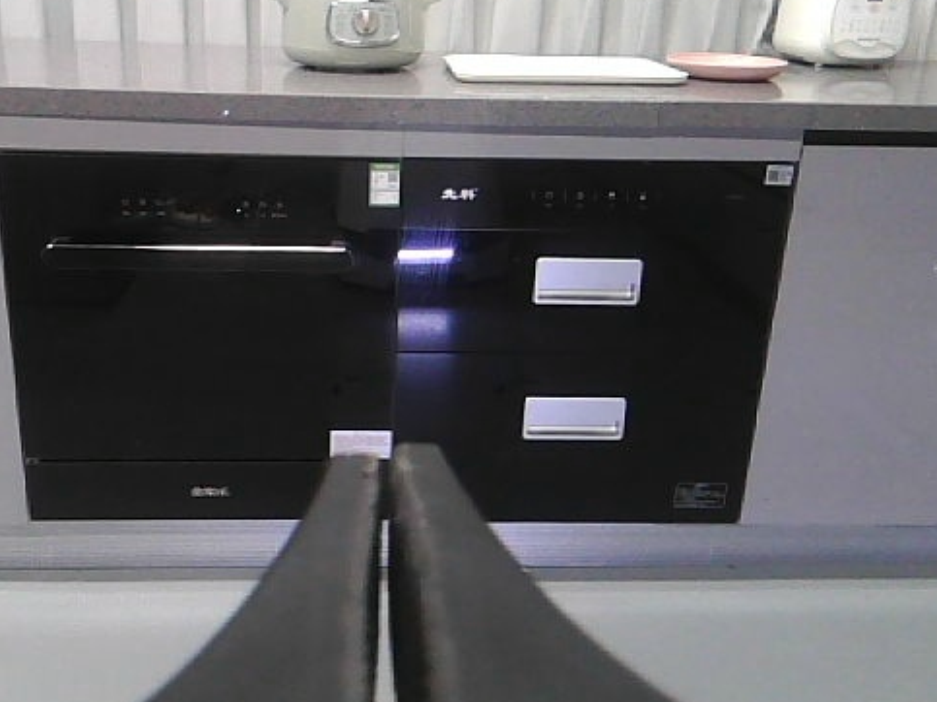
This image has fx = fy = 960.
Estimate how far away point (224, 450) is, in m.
1.553
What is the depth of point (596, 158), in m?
1.419
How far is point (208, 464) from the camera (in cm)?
156.1
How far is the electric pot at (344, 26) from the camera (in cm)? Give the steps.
Real span ~ 23.2 cm
Edges: (284, 26), (423, 26)
Span in the image = 423 - 284 = 139 px
Distance = focal length * real span / span in the image = 960 * 23.2 / 139 = 160.2 cm
